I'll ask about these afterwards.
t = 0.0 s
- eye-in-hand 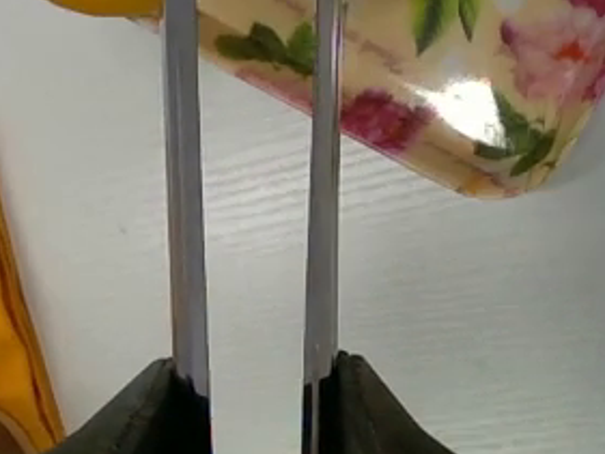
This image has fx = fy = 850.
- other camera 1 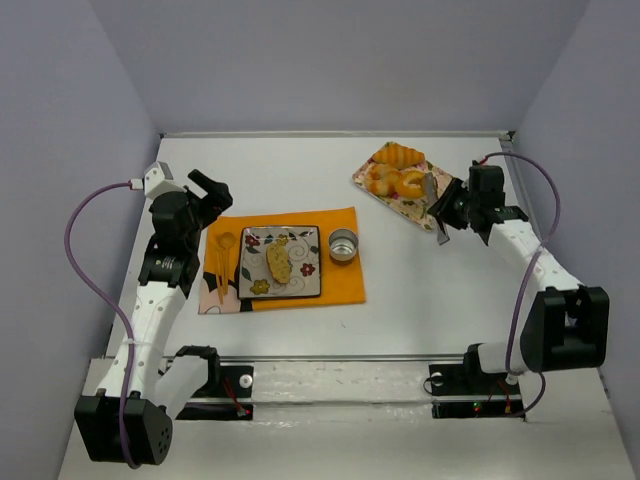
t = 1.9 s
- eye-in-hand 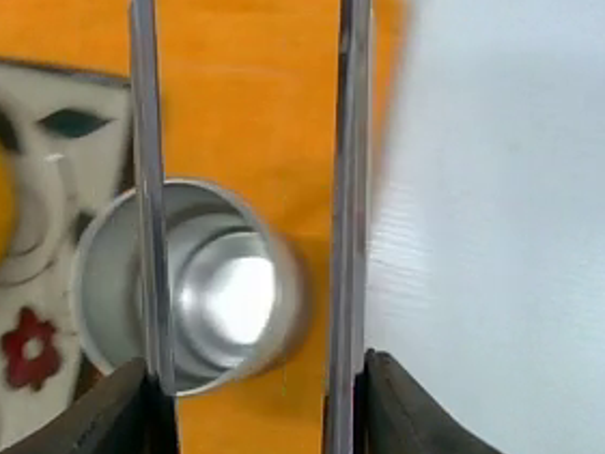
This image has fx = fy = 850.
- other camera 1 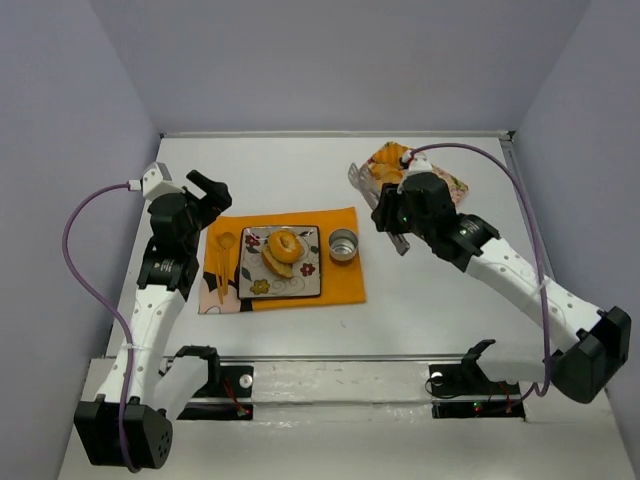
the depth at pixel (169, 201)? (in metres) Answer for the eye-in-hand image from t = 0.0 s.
0.291 m
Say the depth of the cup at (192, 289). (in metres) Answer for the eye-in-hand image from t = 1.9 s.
0.363 m
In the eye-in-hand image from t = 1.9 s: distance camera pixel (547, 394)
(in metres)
0.335 m
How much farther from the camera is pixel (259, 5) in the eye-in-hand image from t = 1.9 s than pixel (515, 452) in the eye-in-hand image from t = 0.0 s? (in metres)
0.127 m
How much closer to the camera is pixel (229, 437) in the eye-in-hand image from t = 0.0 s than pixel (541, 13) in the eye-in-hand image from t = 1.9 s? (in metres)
0.054 m
